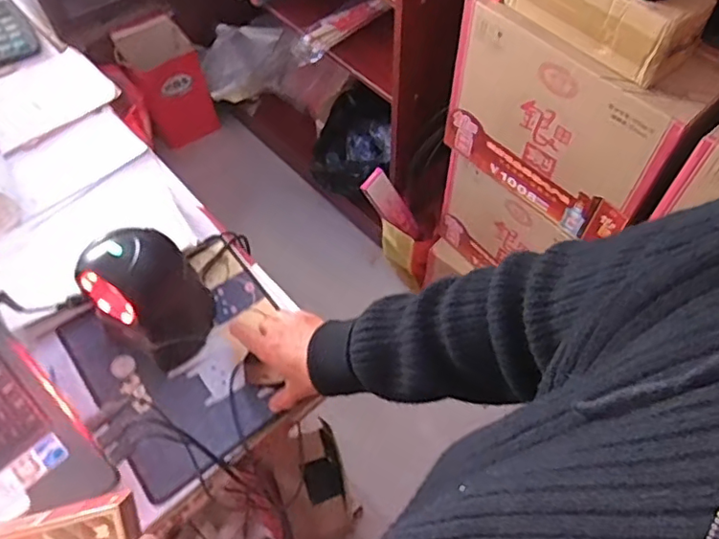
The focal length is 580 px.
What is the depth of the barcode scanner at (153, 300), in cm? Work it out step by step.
Edges: (94, 241), (202, 348)
Actual size ≈ 15.9 cm
Size in pixels = √((202 − 94)² + (348 − 241)²) = 152 px
Depth = focal length × actual size ÷ size in pixels = 580 × 15.9 ÷ 152 = 60.7 cm
